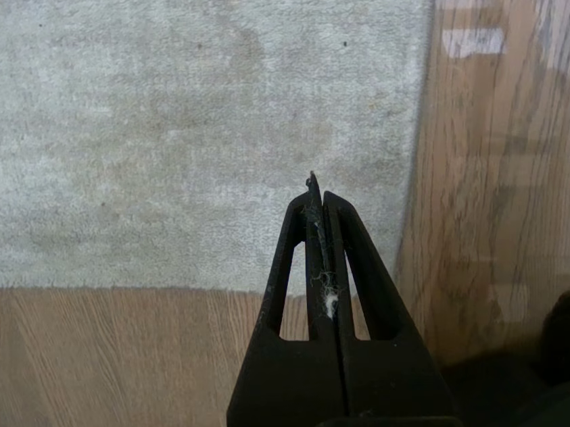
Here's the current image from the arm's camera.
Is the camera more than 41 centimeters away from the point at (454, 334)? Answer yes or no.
yes
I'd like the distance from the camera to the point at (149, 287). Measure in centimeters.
approx. 53.4 centimeters
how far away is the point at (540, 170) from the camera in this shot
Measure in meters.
approx. 0.473 meters
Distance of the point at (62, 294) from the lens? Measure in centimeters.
approx. 54.4 centimeters
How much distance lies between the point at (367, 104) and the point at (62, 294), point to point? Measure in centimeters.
approx. 43.2 centimeters
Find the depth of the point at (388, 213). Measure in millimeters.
approx. 480 millimeters
